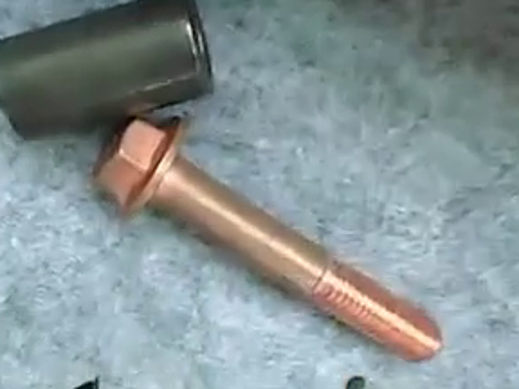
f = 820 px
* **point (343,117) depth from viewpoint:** 0.144m.
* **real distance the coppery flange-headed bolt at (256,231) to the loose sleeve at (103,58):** 0.042m.
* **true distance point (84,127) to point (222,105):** 0.024m.
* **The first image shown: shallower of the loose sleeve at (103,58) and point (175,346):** The loose sleeve at (103,58).
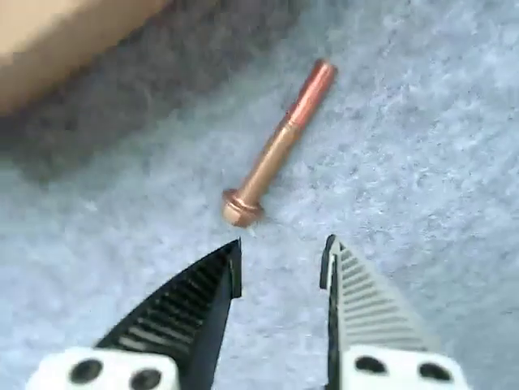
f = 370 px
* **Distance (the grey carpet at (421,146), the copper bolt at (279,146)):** 0.054m.
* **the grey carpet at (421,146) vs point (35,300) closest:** The grey carpet at (421,146).
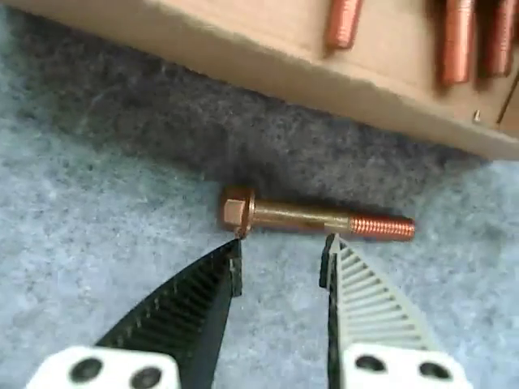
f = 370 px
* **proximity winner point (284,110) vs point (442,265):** Point (284,110).
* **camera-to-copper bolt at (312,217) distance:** 0.127m.
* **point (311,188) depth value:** 0.127m.
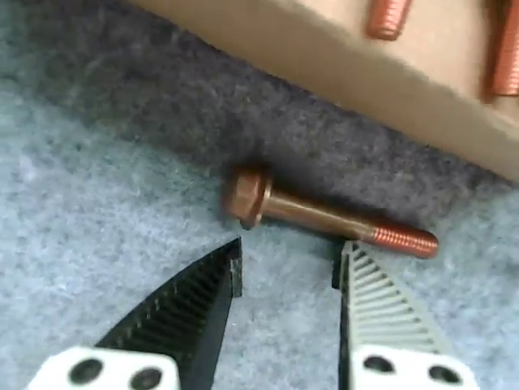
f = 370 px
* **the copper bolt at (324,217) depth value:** 0.113m.
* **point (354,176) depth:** 0.115m.
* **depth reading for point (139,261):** 0.112m.
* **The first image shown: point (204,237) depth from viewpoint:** 0.151m.
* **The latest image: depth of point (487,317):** 0.144m.
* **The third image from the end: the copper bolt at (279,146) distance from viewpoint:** 0.137m.
